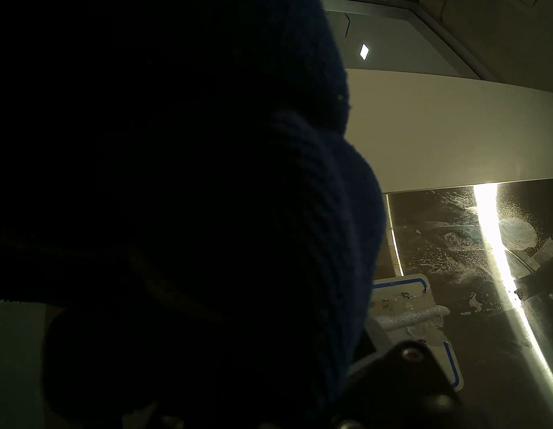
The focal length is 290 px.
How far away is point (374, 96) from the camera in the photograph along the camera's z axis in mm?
419

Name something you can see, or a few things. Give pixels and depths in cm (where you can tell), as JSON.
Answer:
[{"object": "panel", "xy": [546, 334], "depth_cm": 17.9}, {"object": "blue-bordered label", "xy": [442, 355]}, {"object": "cloth", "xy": [183, 213], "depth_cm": 5.9}]

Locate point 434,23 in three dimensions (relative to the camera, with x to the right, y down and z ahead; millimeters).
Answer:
(909, -1139, 1440)

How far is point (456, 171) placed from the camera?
346 millimetres

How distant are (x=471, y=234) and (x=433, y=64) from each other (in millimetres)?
1902

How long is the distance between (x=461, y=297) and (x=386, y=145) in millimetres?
227

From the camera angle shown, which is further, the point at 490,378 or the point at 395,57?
the point at 395,57

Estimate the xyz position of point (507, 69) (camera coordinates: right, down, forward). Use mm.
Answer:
(1164, -749, 1178)

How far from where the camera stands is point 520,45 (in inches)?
44.16

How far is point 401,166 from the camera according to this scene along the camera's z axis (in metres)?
0.340

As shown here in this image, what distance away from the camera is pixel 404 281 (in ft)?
0.657

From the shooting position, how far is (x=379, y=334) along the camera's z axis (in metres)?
0.079

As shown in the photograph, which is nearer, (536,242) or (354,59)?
(536,242)

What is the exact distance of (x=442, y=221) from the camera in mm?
234

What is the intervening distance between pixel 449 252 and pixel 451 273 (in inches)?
0.75

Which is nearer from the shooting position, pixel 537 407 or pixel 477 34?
pixel 537 407

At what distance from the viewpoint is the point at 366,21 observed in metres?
2.579

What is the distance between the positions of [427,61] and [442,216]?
1.967 m
